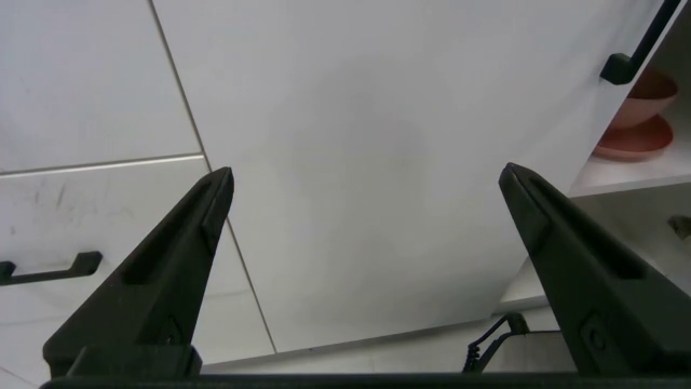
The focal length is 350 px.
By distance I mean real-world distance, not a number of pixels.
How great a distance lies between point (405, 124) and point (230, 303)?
320 millimetres

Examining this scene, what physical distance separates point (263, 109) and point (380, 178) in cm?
12.9

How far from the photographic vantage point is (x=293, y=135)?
29.4 cm

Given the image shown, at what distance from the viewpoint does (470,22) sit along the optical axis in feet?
0.820

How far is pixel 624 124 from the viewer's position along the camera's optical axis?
0.496 metres

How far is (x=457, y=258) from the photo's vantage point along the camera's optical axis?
47.7 cm

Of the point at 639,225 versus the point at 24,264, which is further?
the point at 639,225

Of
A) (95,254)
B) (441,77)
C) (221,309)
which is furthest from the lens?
(221,309)

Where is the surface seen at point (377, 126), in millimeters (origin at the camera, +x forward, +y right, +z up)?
(301, 25, 64)

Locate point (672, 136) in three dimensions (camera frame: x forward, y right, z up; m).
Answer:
(0.508, 0.457, 0.096)

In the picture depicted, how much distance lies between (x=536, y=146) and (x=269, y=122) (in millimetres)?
258

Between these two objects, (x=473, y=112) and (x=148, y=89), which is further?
(x=473, y=112)

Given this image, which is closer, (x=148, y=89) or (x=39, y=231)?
(x=148, y=89)

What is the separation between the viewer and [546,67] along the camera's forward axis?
0.949 feet

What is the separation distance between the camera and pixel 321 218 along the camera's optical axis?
37.2 cm

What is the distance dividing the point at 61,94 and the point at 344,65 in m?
0.198

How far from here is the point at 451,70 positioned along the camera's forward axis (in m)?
0.275

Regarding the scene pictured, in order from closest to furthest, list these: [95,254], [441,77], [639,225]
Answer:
[441,77] < [95,254] < [639,225]

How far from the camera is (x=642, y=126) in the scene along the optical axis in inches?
20.33

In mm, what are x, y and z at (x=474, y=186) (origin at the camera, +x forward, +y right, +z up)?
(378, 133, 18)

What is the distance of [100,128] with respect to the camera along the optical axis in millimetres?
266

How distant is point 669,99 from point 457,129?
365mm
